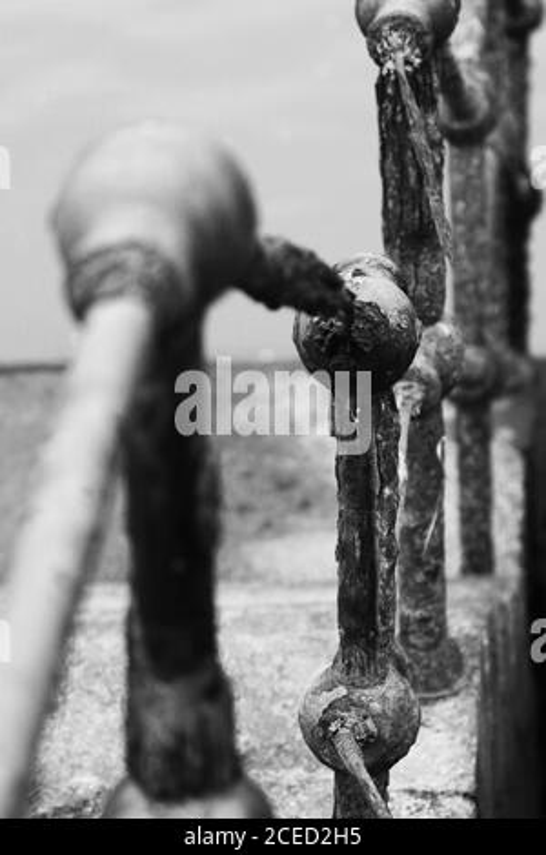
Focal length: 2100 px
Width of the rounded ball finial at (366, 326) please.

3.1 in

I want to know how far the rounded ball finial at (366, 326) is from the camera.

53.8 in

